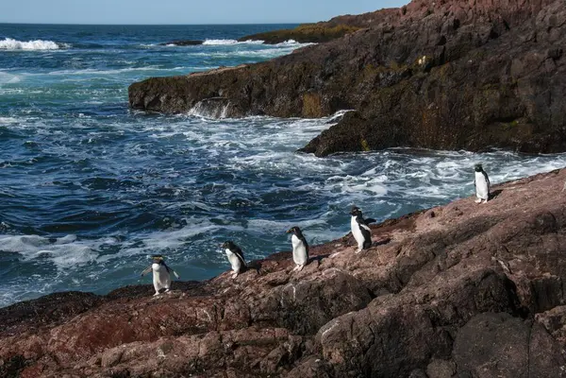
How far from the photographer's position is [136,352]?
881cm

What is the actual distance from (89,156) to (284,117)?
9886mm

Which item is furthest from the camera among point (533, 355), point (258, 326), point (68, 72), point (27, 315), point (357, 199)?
point (68, 72)

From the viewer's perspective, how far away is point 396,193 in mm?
20156

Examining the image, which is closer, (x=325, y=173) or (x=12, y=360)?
(x=12, y=360)

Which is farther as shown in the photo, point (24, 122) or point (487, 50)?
point (24, 122)

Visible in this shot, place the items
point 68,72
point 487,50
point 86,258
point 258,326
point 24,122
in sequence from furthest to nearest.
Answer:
point 68,72 → point 24,122 → point 487,50 → point 86,258 → point 258,326

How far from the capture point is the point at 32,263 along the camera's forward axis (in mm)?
15656

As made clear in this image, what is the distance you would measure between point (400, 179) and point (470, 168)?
7.98 feet

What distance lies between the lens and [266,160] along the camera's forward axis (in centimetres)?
2508

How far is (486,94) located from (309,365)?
59.5 ft

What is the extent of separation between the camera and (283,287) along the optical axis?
956cm

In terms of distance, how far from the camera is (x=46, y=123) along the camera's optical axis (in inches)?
1367

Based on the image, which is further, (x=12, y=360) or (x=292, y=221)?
(x=292, y=221)

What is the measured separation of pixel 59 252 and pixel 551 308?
38.5 ft

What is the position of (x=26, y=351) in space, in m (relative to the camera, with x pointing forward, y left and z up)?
(9.35, 3.53, -2.23)

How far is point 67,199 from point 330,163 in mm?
8822

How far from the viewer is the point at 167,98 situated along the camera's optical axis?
119 ft

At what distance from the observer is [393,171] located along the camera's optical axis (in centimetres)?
2228

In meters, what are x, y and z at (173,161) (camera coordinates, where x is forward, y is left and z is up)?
(25.72, 4.16, 1.05)

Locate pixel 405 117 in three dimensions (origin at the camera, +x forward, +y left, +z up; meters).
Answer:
(24.89, -4.48, 2.61)

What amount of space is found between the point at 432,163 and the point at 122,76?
121 ft

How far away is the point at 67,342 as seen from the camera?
9.35 metres
